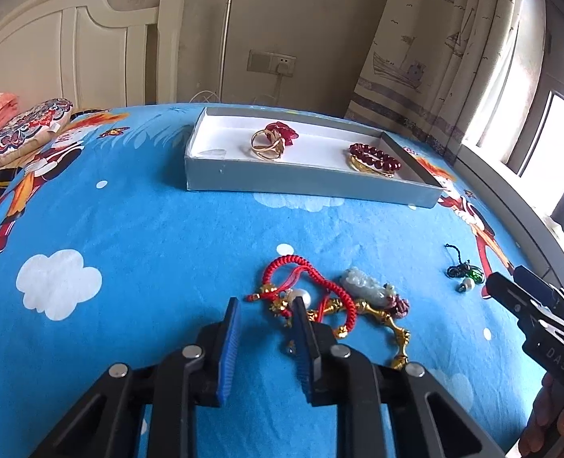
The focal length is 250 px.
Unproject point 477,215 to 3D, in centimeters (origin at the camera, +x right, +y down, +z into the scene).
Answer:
(32.6, -2.9, 31.7)

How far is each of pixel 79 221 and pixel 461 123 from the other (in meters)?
0.694

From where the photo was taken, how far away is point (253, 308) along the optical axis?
141 millimetres

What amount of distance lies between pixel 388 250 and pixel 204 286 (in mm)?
154

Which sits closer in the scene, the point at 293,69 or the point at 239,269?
the point at 239,269

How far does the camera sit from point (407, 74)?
1.852 feet

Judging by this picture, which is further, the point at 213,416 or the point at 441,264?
the point at 441,264

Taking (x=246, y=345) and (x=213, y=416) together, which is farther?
(x=246, y=345)

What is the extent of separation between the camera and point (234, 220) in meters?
0.193

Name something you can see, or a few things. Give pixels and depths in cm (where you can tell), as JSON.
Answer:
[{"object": "tangled bracelets", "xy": [308, 298]}, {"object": "grey tray", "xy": [308, 181], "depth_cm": 22.4}]

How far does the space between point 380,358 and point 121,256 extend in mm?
185

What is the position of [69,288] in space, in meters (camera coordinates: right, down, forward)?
(-0.142, 0.037, 0.117)

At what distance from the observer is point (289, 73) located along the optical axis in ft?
2.721

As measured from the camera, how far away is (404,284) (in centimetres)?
17.7

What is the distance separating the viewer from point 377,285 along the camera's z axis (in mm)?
155

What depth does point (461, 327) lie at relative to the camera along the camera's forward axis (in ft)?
0.502

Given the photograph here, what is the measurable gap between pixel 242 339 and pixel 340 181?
0.167m

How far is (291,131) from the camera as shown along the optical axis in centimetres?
30.1
